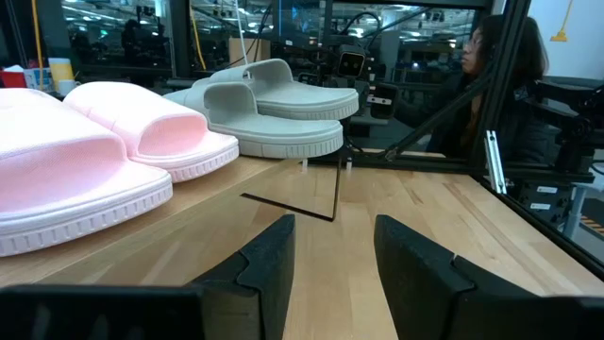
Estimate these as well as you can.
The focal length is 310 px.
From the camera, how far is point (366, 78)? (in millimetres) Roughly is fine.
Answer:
559 mm
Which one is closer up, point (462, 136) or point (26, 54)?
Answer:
Point (462, 136)
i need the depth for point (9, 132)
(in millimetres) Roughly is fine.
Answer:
157 mm
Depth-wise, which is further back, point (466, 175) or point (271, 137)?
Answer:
Point (466, 175)
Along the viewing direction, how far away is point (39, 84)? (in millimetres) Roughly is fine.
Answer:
1956 mm
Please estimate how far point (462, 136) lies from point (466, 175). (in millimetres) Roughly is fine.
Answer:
106 mm
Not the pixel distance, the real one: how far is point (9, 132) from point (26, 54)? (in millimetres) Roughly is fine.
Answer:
3984 mm
